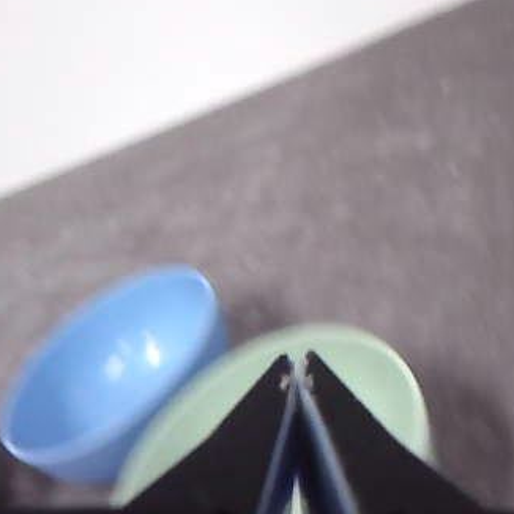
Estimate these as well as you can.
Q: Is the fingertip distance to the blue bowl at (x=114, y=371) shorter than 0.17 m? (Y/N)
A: N
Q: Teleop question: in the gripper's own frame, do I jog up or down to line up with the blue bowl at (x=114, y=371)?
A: down
